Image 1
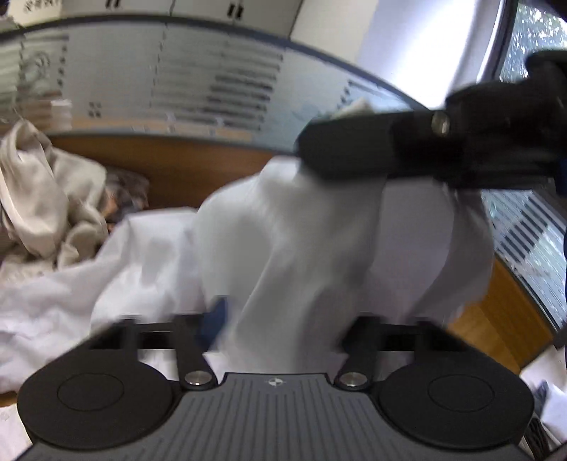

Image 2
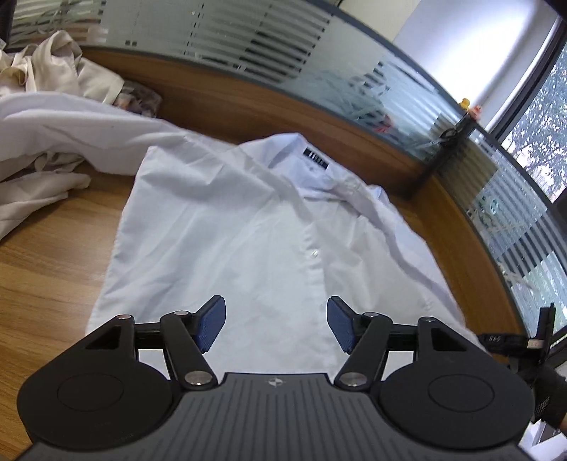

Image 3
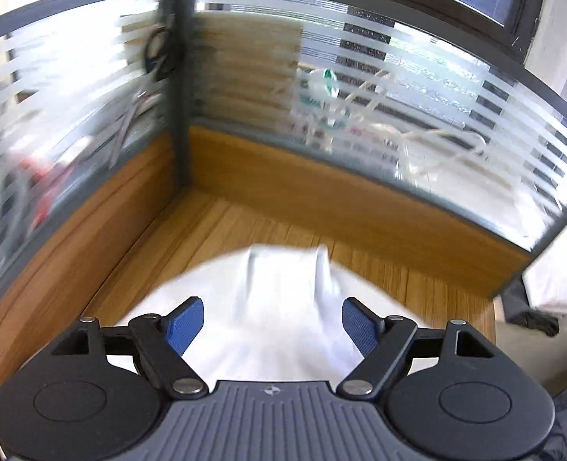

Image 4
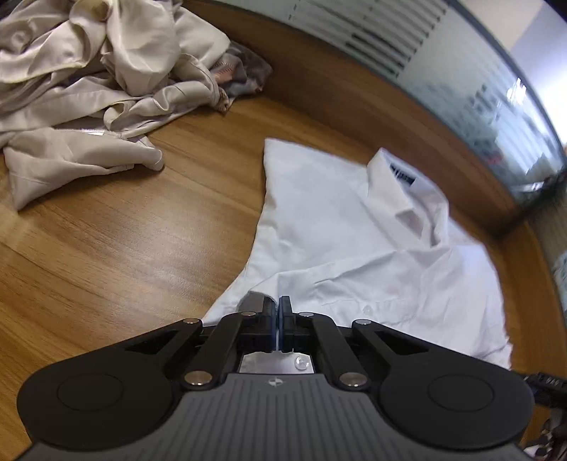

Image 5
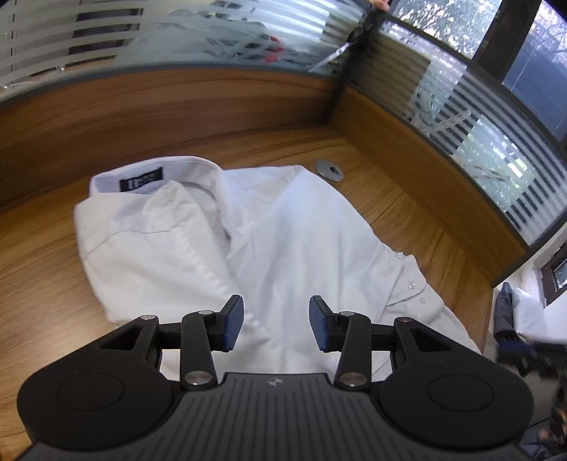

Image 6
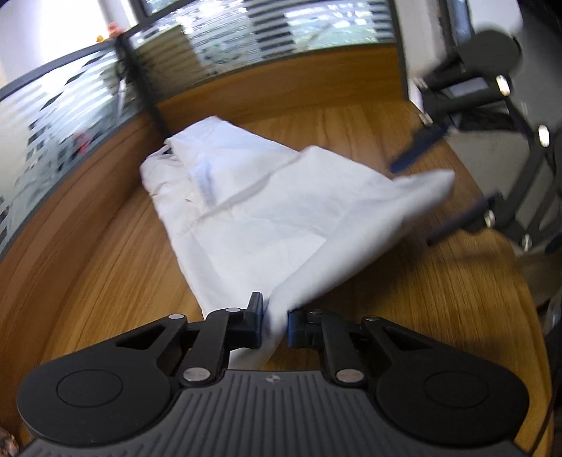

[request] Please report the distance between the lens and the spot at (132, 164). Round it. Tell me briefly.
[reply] 0.50 m.
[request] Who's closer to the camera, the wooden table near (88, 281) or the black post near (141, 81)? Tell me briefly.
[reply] Should be the wooden table.
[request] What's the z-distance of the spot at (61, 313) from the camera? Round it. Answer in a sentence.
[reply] Its depth is about 0.32 m.
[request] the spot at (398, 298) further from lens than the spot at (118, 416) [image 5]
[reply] yes
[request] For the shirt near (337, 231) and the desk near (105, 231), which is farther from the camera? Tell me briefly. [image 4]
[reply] The shirt, I'd say.
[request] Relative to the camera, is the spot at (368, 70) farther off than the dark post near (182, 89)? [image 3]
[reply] no
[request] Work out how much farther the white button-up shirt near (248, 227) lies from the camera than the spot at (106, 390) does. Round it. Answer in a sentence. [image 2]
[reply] It's 0.34 m deeper.
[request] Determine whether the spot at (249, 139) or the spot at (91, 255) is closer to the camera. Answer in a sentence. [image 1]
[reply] The spot at (91, 255) sits closer.
